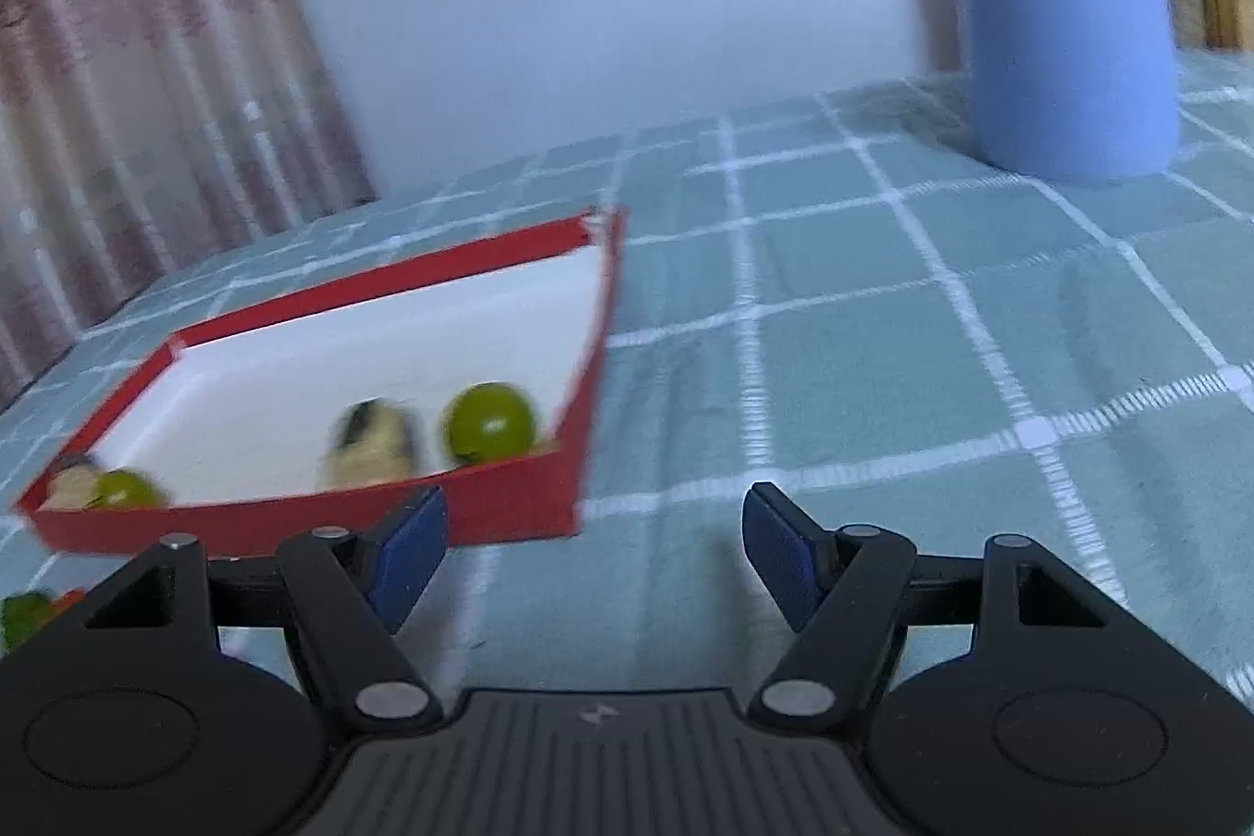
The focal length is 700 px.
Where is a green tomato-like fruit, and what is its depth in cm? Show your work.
Pixel: (489, 422)
Opposite edges: (444, 433), (533, 411)
Apparent size = sqrt((533 - 444)^2 + (433 - 411)^2) = 92 px
Physical size ≈ 3.2 cm
Depth = focal length * physical size / apparent size = 700 * 3.2 / 92 = 24.3 cm
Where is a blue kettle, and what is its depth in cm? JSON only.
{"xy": [1074, 87], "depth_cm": 29.5}
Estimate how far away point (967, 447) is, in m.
0.191
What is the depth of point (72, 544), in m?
0.267
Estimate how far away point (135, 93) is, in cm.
95.0
